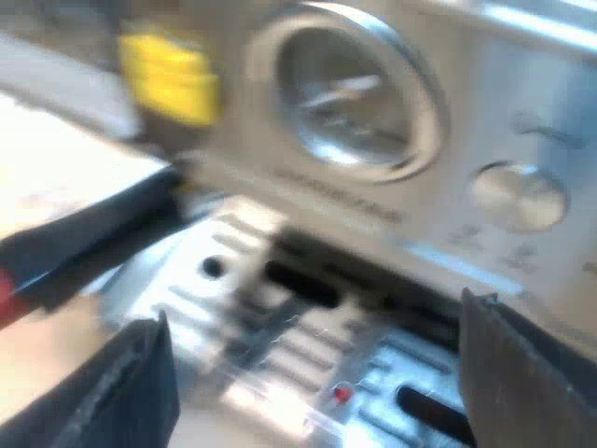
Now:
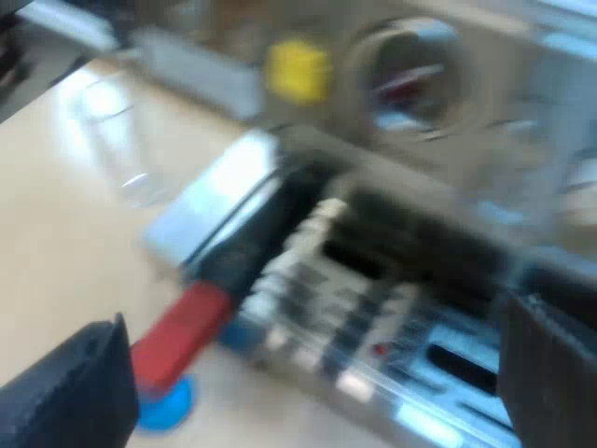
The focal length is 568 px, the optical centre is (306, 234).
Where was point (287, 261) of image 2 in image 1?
[225, 288]
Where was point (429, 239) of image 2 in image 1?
hidden
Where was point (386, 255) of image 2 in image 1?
[343, 274]
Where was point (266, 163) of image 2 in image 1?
hidden
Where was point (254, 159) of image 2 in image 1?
hidden
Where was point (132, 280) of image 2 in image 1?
hidden
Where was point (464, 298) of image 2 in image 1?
[436, 323]
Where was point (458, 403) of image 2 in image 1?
out of view
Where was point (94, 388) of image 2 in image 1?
on the gripper
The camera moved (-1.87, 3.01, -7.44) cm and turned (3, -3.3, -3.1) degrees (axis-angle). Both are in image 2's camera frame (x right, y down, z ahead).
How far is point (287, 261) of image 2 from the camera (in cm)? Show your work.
Same point in image 1: (225, 288)
Lens distortion: small
With the camera's turn undone = (225, 288) rotated by (-3, 3.3, 3.1) degrees = (254, 314)
Shift in y = 314 - 261 = 53 px
Pixels from centre = 314 - 234 = 80 px
Depth = (focal length * move down - pixels from centre * move ahead) / shift = (568 * 3.01 - 80 * (-7.44)) / 53 = (1709.68 - (-595.2)) / 53 = 2304.88 / 53 = 43.5 cm
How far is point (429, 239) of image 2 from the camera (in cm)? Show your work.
Same point in image 1: hidden, so can't triangulate
Depth by eye ~ 42.9 cm
